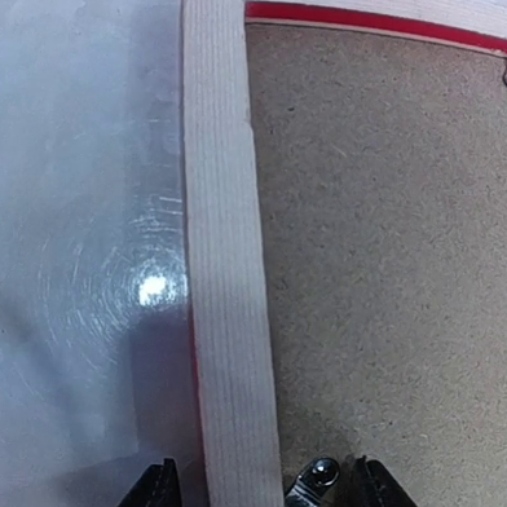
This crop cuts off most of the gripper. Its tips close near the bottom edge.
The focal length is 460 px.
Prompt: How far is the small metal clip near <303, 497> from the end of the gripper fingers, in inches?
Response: 0.5 inches.

